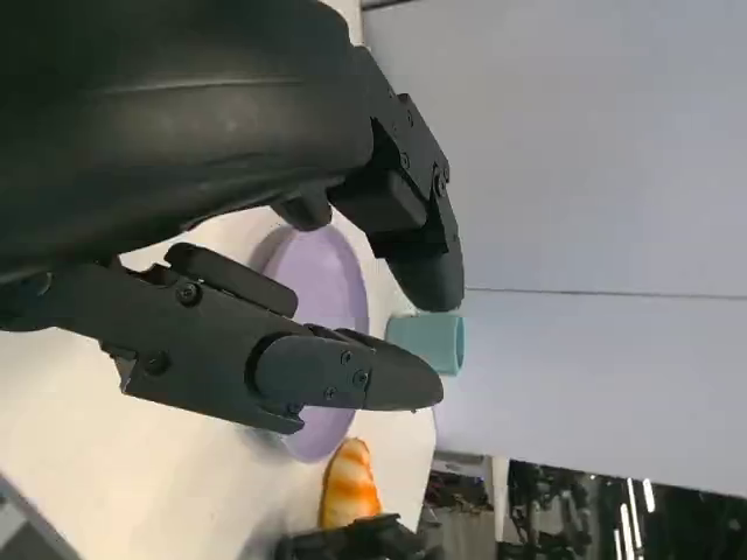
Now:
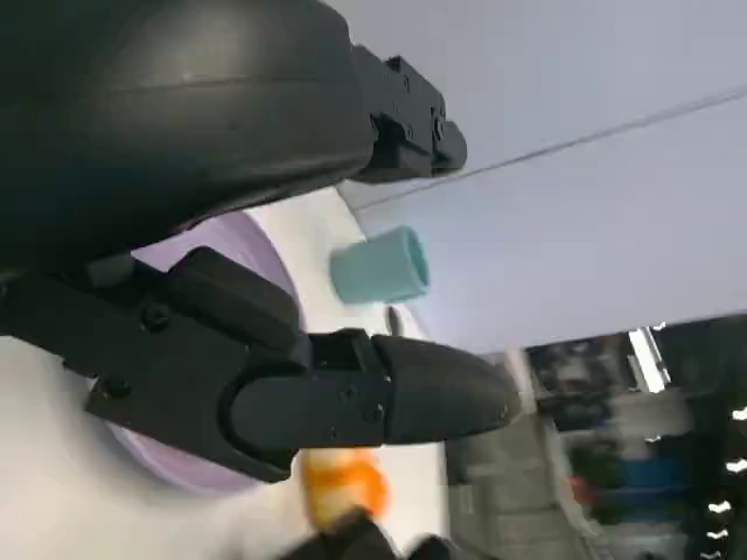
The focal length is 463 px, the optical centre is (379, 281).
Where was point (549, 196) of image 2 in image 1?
[581, 329]
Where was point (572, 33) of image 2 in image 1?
[634, 211]
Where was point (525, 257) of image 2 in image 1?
[546, 375]
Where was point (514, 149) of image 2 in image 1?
[563, 282]
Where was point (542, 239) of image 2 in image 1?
[564, 364]
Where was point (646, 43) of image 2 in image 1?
[688, 236]
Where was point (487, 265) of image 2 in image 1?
[510, 371]
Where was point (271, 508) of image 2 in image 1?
[295, 495]
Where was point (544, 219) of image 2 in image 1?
[571, 347]
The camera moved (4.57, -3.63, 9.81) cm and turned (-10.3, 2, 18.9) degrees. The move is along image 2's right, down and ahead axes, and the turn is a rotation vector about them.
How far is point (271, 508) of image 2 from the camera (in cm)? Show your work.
In image 1: (295, 495)
Lens distortion: small
Corrected for the turn = (295, 495) rotated by (10.3, -2, -18.9) degrees = (341, 420)
Shift in y = 420 - 508 = -88 px
Pixels from centre = 420 - 281 = 139 px
Depth = (focal length × move down - pixels from centre × move ahead) / shift = (463 × (-3.63) - 139 × 9.81) / (-88) = (-1680.69 - 1363.59) / (-88) = -3044.28 / (-88) = 34.6 cm
